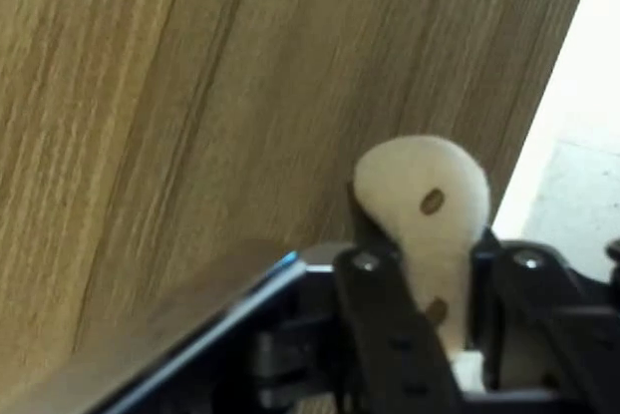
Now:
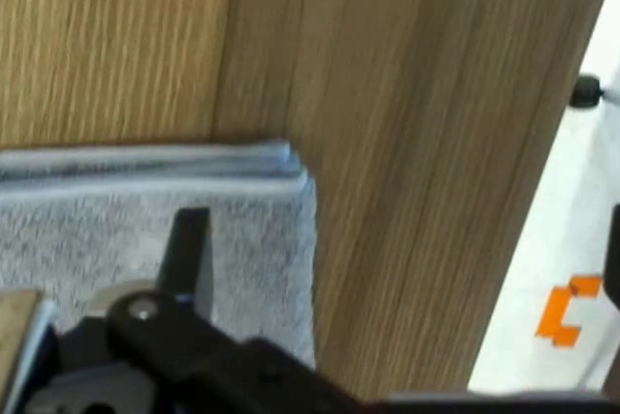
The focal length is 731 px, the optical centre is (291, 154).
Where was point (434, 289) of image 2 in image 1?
out of view
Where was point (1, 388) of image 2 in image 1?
on the gripper
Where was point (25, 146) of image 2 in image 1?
out of view
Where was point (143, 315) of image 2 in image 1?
on the gripper
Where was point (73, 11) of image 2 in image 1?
out of view
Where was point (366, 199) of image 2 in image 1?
out of view
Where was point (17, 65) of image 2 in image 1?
out of view
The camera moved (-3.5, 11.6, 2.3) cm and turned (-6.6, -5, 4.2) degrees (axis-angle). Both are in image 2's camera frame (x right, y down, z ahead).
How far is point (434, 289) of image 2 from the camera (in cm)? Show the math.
Match in image 1: out of view, so can't triangulate
Estimated depth ~ 33.4 cm
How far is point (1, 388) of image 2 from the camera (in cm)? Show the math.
Match in image 1: it moves with the camera, so can't triangulate
Estimated depth ~ 9.4 cm
